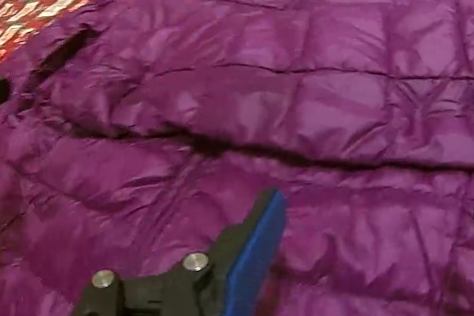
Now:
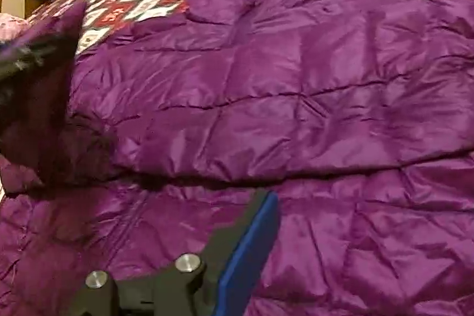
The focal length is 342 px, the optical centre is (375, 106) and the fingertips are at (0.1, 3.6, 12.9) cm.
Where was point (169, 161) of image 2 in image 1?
[238, 126]
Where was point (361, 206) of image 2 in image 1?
[466, 205]
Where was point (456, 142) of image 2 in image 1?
out of view
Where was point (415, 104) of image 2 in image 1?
out of view
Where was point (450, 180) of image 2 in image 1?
out of view
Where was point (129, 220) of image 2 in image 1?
[177, 189]
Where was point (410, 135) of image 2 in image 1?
out of view
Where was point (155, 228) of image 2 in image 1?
[218, 204]
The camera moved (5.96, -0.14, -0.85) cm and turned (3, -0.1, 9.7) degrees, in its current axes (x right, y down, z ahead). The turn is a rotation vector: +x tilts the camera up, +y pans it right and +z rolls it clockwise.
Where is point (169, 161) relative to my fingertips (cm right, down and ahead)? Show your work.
Match in image 1: (238, 126)
Lens distortion: too large to triangulate
Depth by eye: about 19.2 cm
Right of the camera: about -13.5 cm
Down from the camera: about 3.6 cm
Offset = (right, down, depth) - fingertips = (-13.5, 3.6, 19.2) - (0.1, 3.6, 12.9) = (-13.6, 0.0, 6.3) cm
Between the fingers? no
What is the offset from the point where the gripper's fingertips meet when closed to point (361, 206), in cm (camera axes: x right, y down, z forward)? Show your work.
Match in image 1: (466, 205)
Lens distortion: small
Corrected for the turn = (466, 205) rotated by (-3, 0.1, -9.7) degrees = (485, 207)
Shift in x = 485 - 361 = 124 px
Pixels from centre = 485 - 375 = 110 px
Depth = (focal length * move right - pixels from centre * move ahead) / shift = (342 * 5.96 - 110 * (-0.85)) / 124 = (2038.32 - (-93.5)) / 124 = 2131.82 / 124 = 17.2 cm
Right of the camera: about -0.8 cm
Down from the camera: about 5.2 cm
Offset = (right, down, depth) - fingertips = (-0.8, 5.2, 17.2) - (0.1, 3.6, 12.9) = (-0.9, 1.6, 4.3) cm
Between the fingers? no
